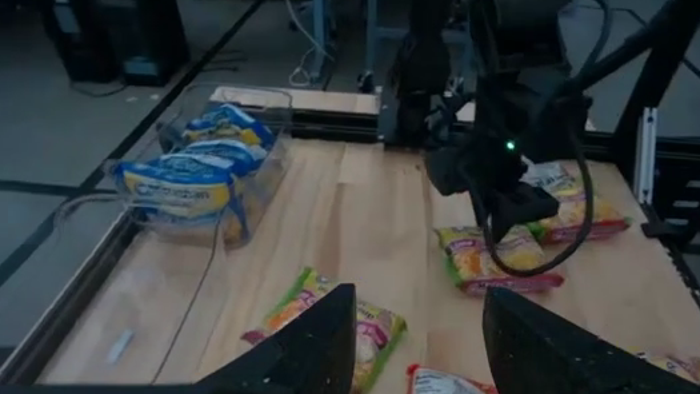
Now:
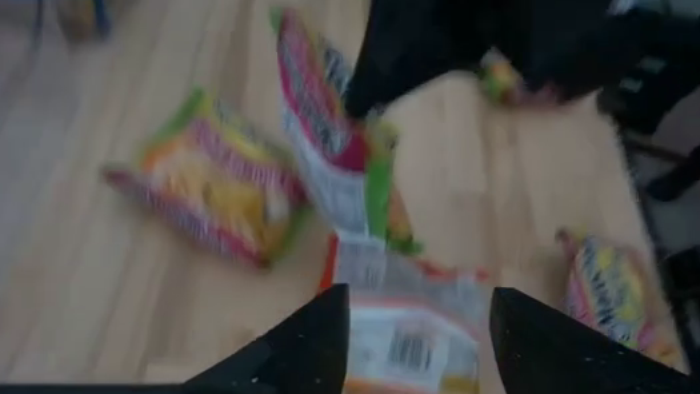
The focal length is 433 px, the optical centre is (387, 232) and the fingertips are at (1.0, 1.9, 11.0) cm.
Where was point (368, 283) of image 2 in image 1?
out of view
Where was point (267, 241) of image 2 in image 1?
[359, 378]
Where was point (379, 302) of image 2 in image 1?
out of view
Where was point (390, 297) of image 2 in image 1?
out of view
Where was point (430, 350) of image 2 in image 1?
out of view
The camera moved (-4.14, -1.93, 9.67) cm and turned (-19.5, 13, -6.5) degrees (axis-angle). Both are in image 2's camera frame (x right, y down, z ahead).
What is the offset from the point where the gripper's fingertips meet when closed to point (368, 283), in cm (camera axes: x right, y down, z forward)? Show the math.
In image 1: out of view, so can't triangulate
Depth ≈ 31.2 cm
Right of the camera = (x − centre x) × depth / focal length = (368 − 387) × 31.2 / 433 = -1.4 cm
Down from the camera = (y − centre y) × depth / focal length = (283 − 232) × 31.2 / 433 = 3.7 cm
From the fingertips = (right, down, depth) − fingertips = (-1.4, 3.7, 31.2) − (1.0, 1.9, 11.0) = (-2.4, 1.8, 20.2) cm
If I closed now, would that point be between the fingertips? no
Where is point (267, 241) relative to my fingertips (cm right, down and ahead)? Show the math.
In image 1: (359, 378)
Lens distortion: small, but the parallax is too slight for a reliable depth
Depth ≈ 31.3 cm
Right of the camera = (x − centre x) × depth / focal length = (267 − 387) × 31.3 / 433 = -8.7 cm
Down from the camera = (y − centre y) × depth / focal length = (241 − 232) × 31.3 / 433 = 0.7 cm
From the fingertips = (right, down, depth) − fingertips = (-8.7, 0.7, 31.3) − (1.0, 1.9, 11.0) = (-9.7, -1.2, 20.3) cm
If I closed now, would that point be between the fingertips? no
